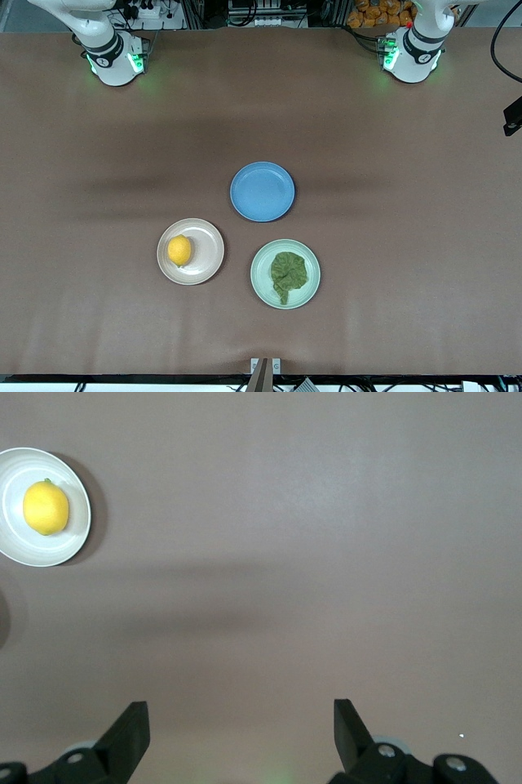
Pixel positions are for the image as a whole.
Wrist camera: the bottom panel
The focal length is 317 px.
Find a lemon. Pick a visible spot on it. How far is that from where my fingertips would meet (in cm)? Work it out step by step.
Where the fingertips would meet: pixel (242, 704), depth ≈ 16.4 cm
Lemon: pixel (46, 507), depth ≈ 50.7 cm
Ahead = object depth − fingertip depth = 50.7 − 16.4 = 34.3 cm
Right of the fingertips ≈ -33.9 cm
Down from the fingertips ≈ -19.2 cm
Distance = √(ahead² + right² + down²) = √(34.3² + (-33.9)² + (-19.2)²) = 51.9 cm
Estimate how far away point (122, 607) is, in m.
0.597
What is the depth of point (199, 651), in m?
0.611
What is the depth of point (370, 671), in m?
0.612
